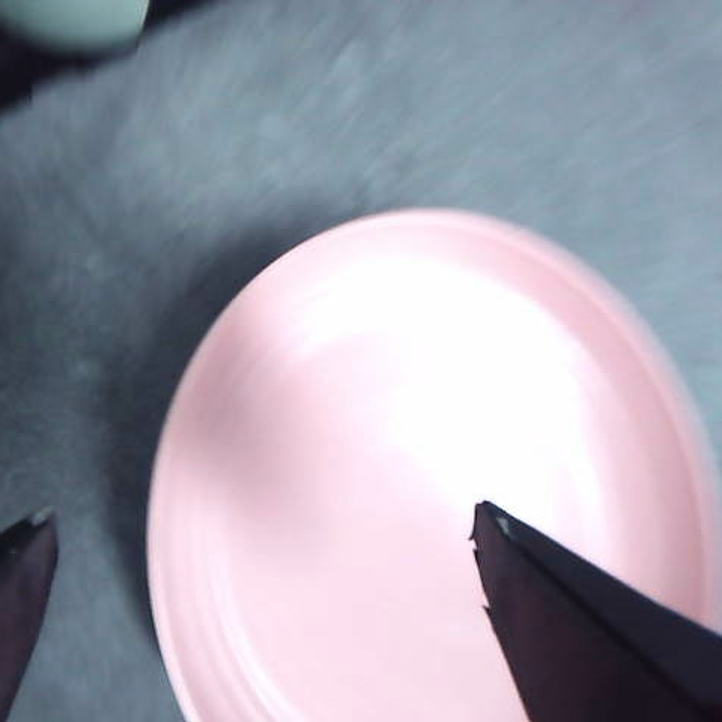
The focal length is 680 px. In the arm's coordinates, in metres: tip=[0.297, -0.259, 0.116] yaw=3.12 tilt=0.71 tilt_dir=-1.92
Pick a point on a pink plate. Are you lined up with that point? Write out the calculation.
Pink plate: at (424, 364)
Spot straight below the gripper: (200, 544)
Error right in the image: about 0.079 m
Error up in the image: about 0.061 m
Image right, in the arm's axes = (cos(yaw), sin(yaw)) = (cos(3.12), sin(3.12)) = (-1.000, 0.022)
Image up, in the arm's axes = (-sin(yaw), cos(yaw)) = (-0.022, -1.000)
Move = error right * image right + error up * image up = 0.079 * (-1.000, 0.022) + 0.061 * (-0.022, -1.000) = (-0.080, -0.059) m
Goal = tip + move = (0.297, -0.259) + (-0.080, -0.059) = (0.217, -0.318) m
Length of the move = sqrt((-0.080)^2 + (-0.059)^2) = 0.099 m
Lined up (within 0.02 m)? 0.099 >= 0.02, so no
